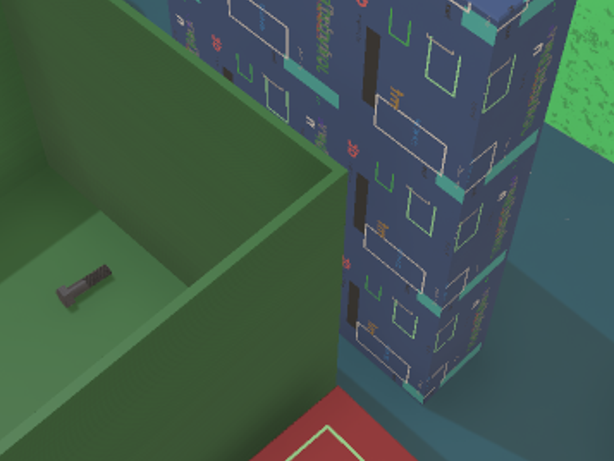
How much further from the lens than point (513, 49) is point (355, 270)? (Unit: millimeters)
Roughly 184 millimeters.
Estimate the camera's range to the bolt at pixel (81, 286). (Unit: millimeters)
Roughly 675 millimeters.
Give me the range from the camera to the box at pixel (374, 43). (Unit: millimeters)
Roughly 461 millimeters.
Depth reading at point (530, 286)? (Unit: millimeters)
Roughly 691 millimeters.
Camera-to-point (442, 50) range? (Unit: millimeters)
Roughly 429 millimeters.
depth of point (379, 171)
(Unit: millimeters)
Roughly 520 millimeters.
